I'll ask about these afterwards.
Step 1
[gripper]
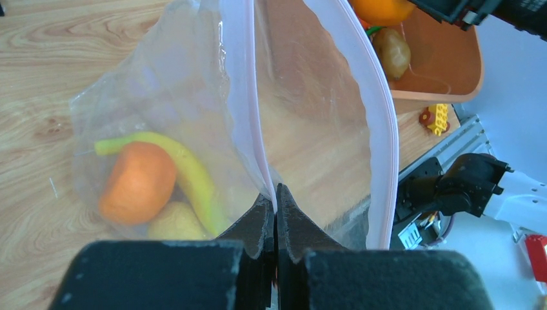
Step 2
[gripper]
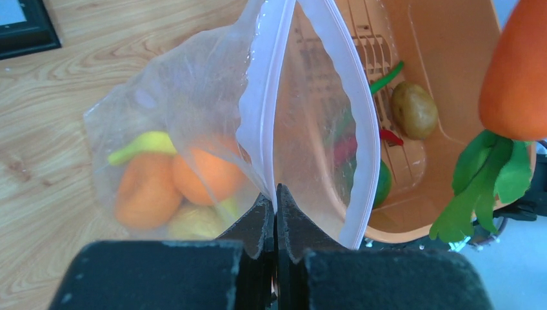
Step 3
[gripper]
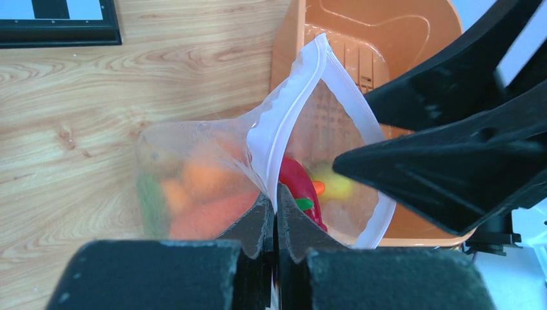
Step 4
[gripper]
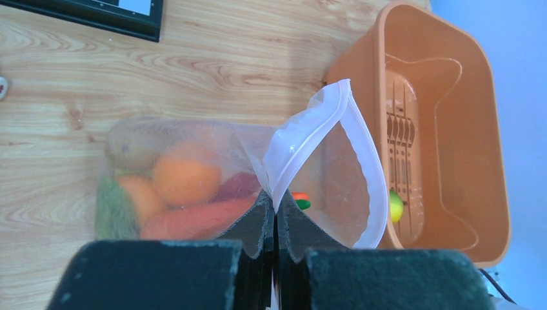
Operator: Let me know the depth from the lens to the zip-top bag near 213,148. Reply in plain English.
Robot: In this image, the depth of the zip-top bag near 213,148 is roughly 410 mm.
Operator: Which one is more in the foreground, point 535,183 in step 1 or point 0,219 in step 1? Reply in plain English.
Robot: Depth-wise, of point 535,183 in step 1 and point 0,219 in step 1, the nearer is point 0,219 in step 1.
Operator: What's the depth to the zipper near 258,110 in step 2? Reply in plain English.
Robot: The zipper near 258,110 in step 2 sits 125 mm from the camera.
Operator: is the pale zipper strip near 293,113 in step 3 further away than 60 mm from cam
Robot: Yes.
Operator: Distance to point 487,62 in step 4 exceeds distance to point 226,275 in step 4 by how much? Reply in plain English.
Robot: Measured from the camera, point 487,62 in step 4 sits behind point 226,275 in step 4 by 454 mm.
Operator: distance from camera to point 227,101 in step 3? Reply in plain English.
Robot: The depth of point 227,101 in step 3 is 442 mm.
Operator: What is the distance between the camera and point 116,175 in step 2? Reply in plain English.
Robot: The image puts point 116,175 in step 2 at a depth of 337 mm.
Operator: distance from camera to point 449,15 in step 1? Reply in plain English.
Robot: Point 449,15 in step 1 has a depth from the camera of 250 mm.
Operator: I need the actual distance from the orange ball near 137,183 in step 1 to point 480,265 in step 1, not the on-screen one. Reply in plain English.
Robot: distance from the orange ball near 137,183 in step 1 to point 480,265 in step 1 is roughly 679 mm
